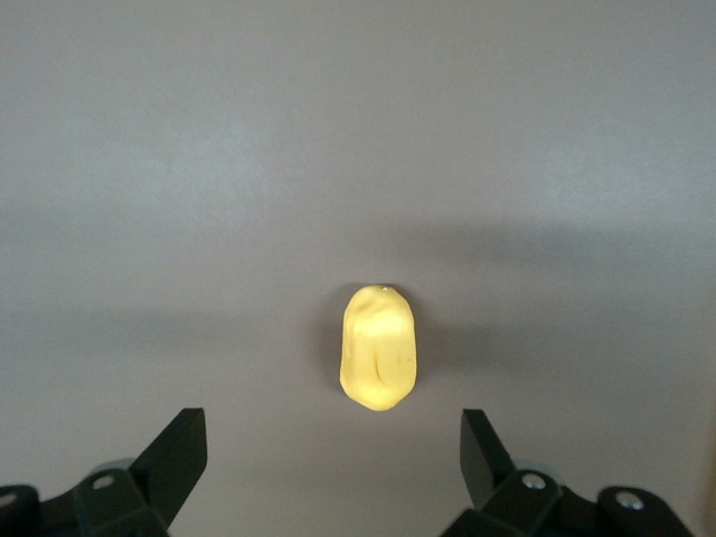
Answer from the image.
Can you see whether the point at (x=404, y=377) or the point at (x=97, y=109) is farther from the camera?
point at (x=97, y=109)
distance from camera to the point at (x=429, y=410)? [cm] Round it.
34
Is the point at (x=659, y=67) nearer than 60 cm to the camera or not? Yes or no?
Yes.
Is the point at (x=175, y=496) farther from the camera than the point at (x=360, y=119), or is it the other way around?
point at (x=360, y=119)
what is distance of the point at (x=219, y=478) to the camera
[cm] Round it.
34
